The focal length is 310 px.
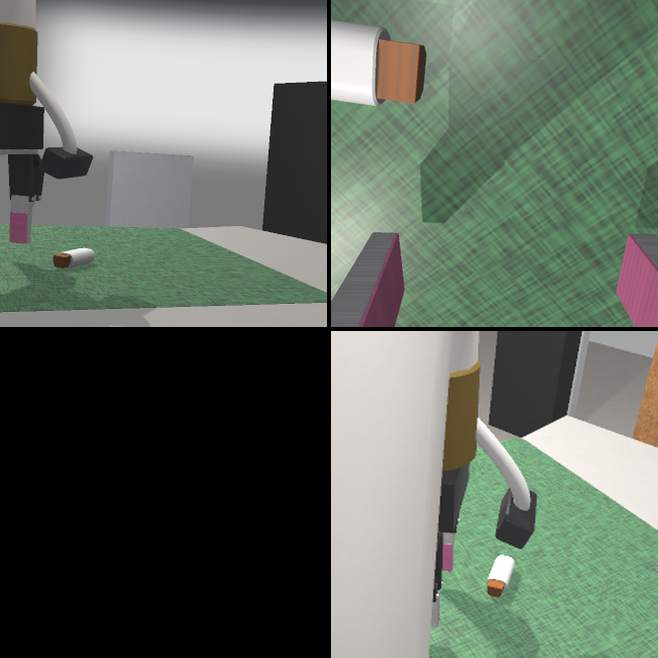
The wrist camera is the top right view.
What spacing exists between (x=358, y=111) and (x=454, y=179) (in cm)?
3.8

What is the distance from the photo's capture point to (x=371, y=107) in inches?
3.82

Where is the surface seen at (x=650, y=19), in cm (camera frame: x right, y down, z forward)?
(4.4, -4.1, 9.3)

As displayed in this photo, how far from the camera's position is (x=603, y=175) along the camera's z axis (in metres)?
0.109

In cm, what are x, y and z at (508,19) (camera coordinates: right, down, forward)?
(0.4, -4.1, 9.1)

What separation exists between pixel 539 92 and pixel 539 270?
0.218 ft

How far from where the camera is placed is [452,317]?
12.8 centimetres

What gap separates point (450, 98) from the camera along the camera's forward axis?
9.7cm

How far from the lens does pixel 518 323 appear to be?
13.0 cm

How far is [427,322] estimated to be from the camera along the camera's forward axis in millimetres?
128

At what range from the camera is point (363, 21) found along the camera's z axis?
0.088 metres

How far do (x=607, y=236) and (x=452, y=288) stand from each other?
2.44 inches

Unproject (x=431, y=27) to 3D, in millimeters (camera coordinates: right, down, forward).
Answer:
(-18, -40, 90)

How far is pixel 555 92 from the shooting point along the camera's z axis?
9.8 centimetres

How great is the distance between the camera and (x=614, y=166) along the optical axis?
108 millimetres

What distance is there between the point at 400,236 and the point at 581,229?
0.215 feet
